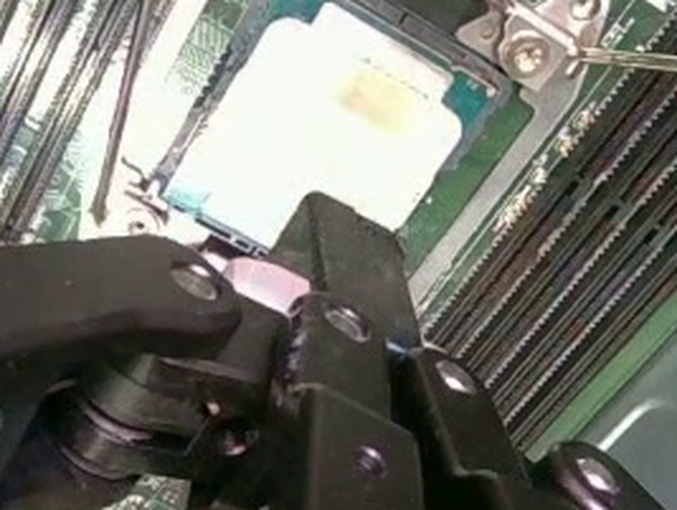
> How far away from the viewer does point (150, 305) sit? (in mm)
105 millimetres or so.
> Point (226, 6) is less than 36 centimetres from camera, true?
yes
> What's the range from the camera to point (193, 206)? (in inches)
Close to 8.1 inches.
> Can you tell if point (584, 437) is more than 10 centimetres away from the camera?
yes
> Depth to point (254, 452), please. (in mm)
Depth: 104 millimetres.
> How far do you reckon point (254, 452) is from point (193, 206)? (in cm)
Around 10.7 centimetres.
